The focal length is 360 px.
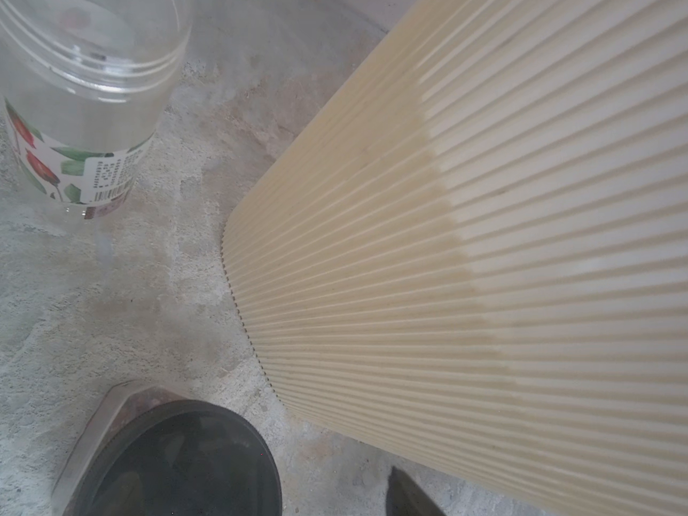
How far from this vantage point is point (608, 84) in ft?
0.344

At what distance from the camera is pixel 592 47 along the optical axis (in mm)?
105

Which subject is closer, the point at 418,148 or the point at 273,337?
the point at 418,148

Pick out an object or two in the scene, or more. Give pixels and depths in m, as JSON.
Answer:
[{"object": "labelled jar", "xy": [86, 91], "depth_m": 0.104}, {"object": "lid", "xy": [180, 491], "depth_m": 0.123}]

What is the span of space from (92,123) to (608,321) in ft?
0.566

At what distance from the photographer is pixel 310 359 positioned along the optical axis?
0.734 feet

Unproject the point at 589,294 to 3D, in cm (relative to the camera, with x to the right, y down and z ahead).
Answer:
(6.6, 1.0, 11.7)

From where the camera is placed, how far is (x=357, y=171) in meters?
0.159

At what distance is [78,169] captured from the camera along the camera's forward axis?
0.447 feet

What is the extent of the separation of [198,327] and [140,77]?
0.594ft

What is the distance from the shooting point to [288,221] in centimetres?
20.3

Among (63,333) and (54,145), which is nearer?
(54,145)

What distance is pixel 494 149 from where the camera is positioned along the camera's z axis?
12.3cm

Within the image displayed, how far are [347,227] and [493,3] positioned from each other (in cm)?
8.6

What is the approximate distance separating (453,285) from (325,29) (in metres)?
0.382

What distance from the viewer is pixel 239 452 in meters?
0.142

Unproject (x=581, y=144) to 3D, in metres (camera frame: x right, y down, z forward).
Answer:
(0.059, -0.027, 0.111)
